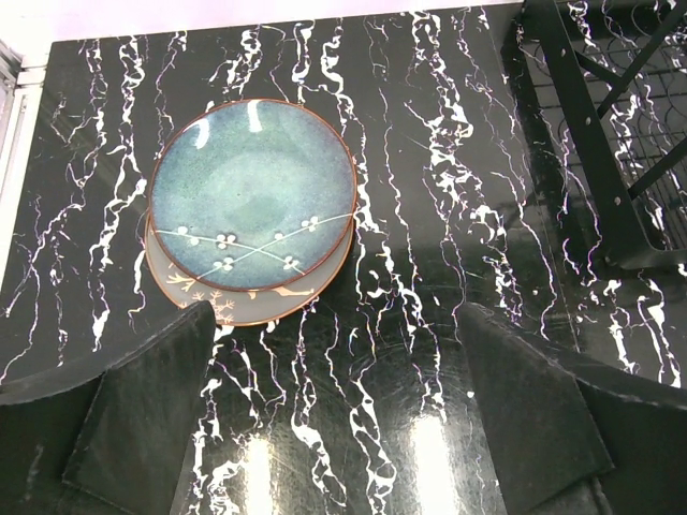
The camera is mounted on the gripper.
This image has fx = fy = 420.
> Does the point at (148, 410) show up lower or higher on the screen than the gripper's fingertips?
The point at (148, 410) is lower in the picture.
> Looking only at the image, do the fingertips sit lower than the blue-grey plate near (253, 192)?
Yes.
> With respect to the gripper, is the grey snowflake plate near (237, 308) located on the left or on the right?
I'd say left.
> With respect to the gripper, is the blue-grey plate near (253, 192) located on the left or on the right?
I'd say left.
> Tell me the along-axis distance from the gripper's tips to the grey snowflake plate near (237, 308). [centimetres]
Approx. 14.3 centimetres.
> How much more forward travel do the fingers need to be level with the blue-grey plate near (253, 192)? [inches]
10.2 inches.
